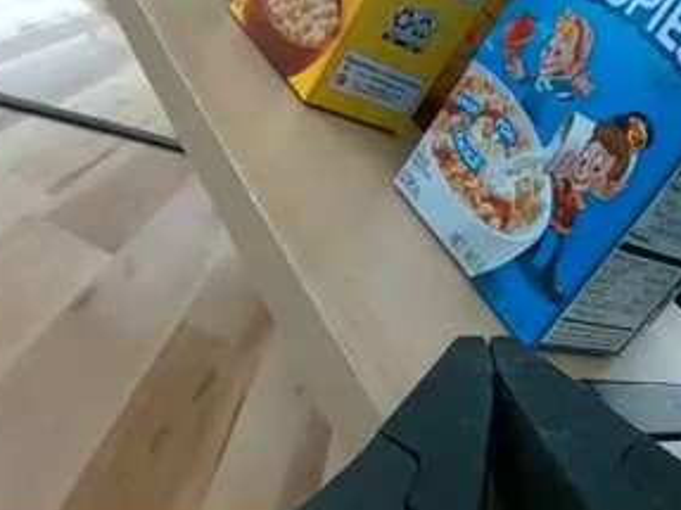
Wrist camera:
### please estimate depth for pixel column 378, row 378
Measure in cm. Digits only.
14.5

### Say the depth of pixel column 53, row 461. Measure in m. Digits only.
0.290

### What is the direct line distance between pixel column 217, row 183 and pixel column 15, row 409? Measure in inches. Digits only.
6.3

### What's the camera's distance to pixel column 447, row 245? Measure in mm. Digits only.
210

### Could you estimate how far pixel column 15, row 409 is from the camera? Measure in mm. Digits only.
300

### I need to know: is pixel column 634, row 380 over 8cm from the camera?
yes

